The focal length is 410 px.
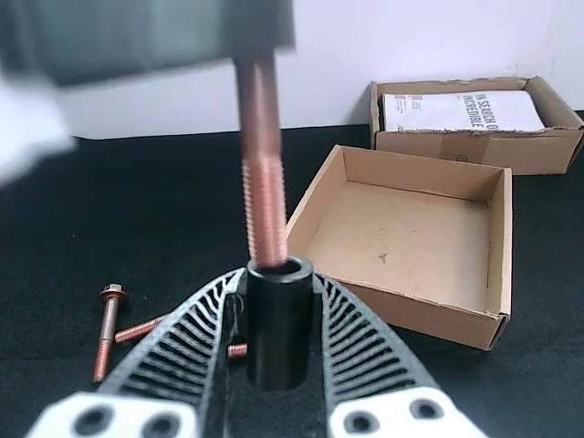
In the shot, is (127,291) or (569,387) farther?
(127,291)

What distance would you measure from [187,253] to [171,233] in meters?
0.035

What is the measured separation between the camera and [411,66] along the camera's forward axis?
1.485ft

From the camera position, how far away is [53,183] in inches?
18.51

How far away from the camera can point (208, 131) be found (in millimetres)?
520

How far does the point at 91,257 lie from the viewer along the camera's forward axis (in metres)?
0.375

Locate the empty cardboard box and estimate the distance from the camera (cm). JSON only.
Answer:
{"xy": [415, 242], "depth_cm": 34.5}

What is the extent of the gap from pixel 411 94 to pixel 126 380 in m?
0.442

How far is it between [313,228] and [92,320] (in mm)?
191

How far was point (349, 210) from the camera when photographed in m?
0.383

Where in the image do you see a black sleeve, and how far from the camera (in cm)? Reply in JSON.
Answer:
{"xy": [278, 318], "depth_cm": 11.7}

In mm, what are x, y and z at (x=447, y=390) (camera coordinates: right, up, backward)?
(100, -111, -261)

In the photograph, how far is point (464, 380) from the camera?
264mm

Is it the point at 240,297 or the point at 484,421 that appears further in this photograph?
the point at 484,421

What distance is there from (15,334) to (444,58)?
477 millimetres

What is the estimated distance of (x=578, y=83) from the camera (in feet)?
1.496

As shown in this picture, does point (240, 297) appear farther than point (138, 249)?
No

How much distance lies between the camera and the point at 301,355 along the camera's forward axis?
0.411 ft

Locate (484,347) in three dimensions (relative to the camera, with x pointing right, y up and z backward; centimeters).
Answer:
(12.8, -8.8, -27.2)
